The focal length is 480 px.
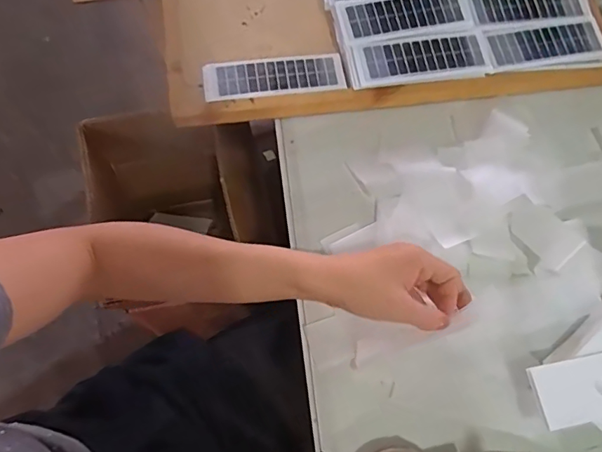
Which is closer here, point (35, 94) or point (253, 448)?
point (253, 448)

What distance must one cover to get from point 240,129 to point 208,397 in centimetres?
41.3

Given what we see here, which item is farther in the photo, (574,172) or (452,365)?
(574,172)

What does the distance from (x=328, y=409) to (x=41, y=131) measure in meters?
1.658

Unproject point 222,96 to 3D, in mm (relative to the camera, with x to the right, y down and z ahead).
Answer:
(-79, -131, 519)

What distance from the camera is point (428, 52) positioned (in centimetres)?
52.3

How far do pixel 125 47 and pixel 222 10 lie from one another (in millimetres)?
1330

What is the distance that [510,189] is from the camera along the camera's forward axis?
46.4cm

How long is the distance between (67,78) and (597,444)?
1.859 metres

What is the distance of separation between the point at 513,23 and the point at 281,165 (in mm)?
311

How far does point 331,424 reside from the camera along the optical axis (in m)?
0.418

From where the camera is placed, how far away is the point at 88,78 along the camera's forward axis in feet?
5.800

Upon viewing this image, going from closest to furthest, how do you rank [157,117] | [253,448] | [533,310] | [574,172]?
[533,310], [574,172], [253,448], [157,117]

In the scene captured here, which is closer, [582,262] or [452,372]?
[452,372]

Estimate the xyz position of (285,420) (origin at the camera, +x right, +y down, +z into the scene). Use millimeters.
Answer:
(-18, 253, 611)

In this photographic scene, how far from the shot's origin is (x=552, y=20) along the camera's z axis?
0.548 m

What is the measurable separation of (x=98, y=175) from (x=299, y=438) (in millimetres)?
567

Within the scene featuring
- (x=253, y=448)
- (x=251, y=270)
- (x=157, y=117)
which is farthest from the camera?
(x=157, y=117)

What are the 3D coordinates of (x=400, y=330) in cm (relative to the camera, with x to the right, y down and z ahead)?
(9.4, 9.8, 43.5)

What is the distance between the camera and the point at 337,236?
18.75 inches

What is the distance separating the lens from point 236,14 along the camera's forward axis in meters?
0.575

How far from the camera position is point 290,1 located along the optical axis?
596 millimetres

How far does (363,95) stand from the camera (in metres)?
0.522
